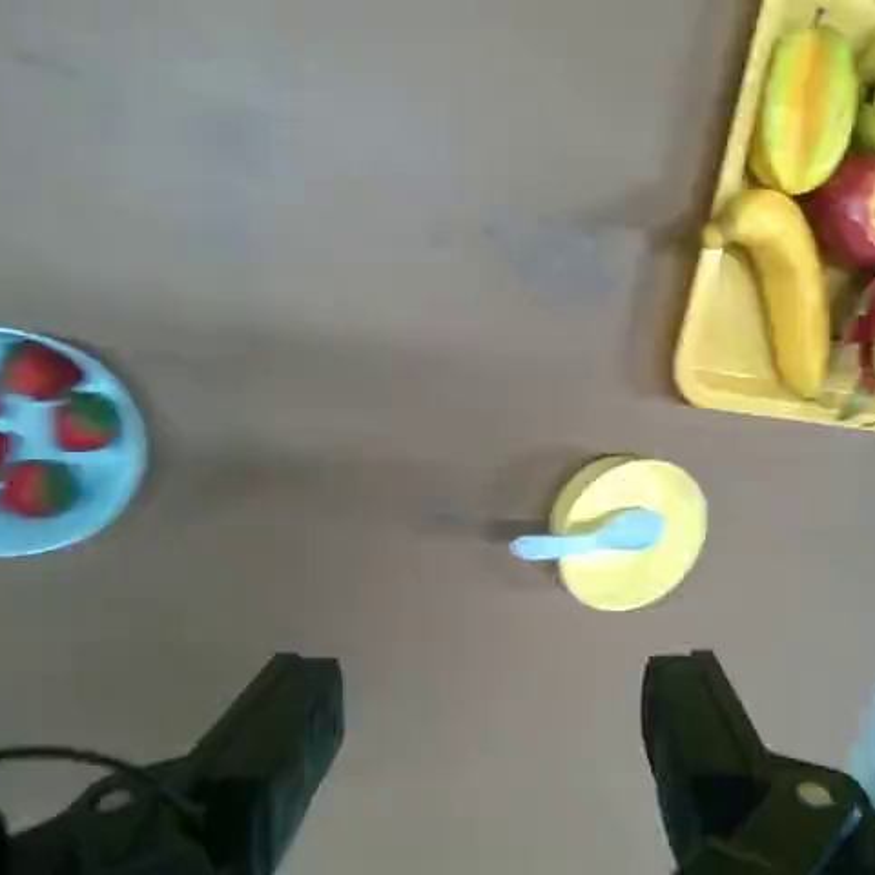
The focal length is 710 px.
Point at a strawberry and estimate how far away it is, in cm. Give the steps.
Location: (37, 372)
Edges: (36, 397), (49, 348)
Size in pixels = √((49 − 36)² + (397 − 348)²) = 51 px
True size ≈ 2.6 cm
Distance = focal length × true size / size in pixels = 710 × 2.6 / 51 = 36.2 cm
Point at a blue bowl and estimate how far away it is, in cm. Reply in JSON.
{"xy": [110, 473], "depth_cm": 39.0}
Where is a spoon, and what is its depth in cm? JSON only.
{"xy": [637, 527], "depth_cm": 51.7}
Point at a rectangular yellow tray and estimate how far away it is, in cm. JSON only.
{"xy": [726, 372], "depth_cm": 55.3}
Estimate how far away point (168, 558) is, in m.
0.44
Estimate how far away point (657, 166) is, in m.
0.48
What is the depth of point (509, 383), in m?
0.49
